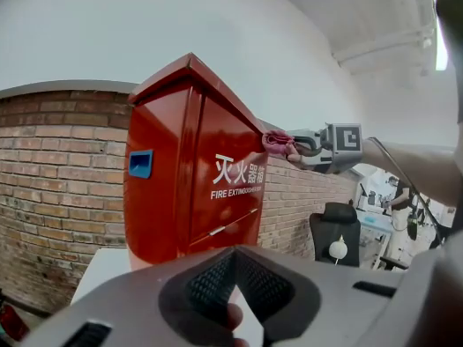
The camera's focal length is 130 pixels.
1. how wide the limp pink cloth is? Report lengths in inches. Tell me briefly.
I'd put it at 2.8 inches.
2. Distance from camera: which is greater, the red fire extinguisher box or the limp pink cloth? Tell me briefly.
It would be the limp pink cloth.
